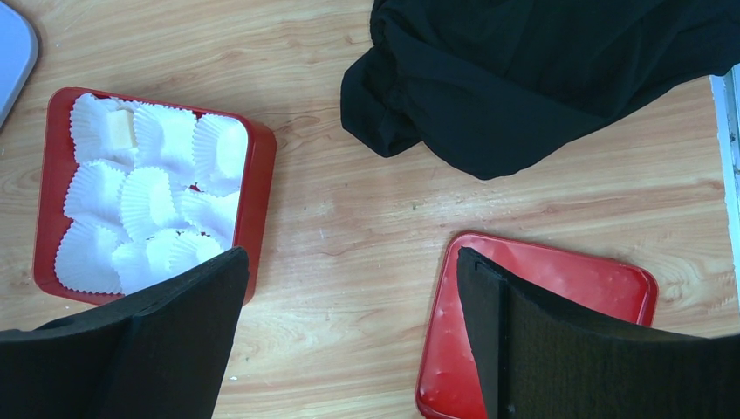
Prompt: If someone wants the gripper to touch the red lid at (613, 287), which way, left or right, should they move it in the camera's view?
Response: right

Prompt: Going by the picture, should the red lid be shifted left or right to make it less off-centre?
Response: left

